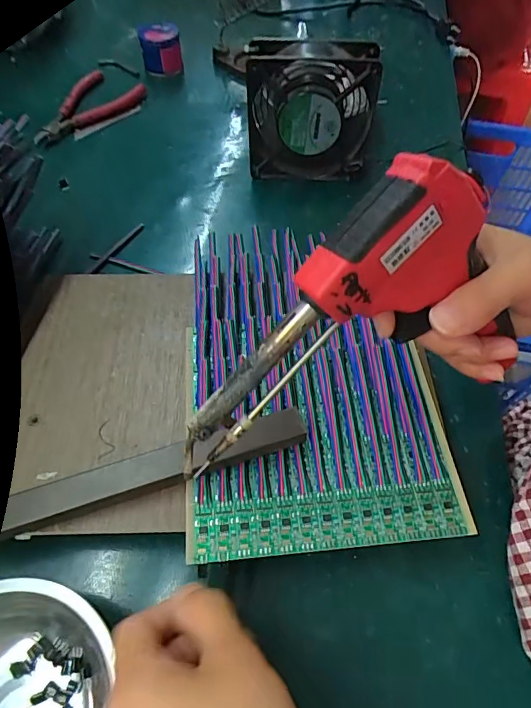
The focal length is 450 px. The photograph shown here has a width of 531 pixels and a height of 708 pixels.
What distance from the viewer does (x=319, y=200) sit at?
18.59 inches

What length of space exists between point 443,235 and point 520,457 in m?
0.27

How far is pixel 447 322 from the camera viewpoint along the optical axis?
21.8 cm

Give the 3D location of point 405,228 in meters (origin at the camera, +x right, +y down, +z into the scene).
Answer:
(0.061, -0.055, 0.195)

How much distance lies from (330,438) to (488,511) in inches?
4.53

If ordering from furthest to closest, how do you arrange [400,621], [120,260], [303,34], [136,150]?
[303,34] → [136,150] → [120,260] → [400,621]

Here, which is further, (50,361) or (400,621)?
(50,361)

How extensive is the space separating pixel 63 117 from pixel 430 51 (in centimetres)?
49.7

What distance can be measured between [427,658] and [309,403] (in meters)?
0.16

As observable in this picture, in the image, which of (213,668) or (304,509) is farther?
(304,509)

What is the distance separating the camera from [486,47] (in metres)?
1.07

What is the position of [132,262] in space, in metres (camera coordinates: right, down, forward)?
(-0.124, -0.086, 0.418)

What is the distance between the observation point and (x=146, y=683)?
0.17 m

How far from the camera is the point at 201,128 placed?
0.53 m

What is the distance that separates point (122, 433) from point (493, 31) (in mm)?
1250

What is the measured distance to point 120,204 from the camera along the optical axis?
461 mm

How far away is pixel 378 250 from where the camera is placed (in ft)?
0.64

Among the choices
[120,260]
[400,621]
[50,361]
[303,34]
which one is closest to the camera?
[400,621]

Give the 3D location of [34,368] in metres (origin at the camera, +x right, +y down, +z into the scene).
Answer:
(-0.163, 0.010, 0.315)

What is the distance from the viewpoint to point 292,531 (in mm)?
258

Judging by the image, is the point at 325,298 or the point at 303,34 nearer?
the point at 325,298

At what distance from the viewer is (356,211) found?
202 millimetres

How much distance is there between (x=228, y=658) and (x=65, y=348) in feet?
0.76
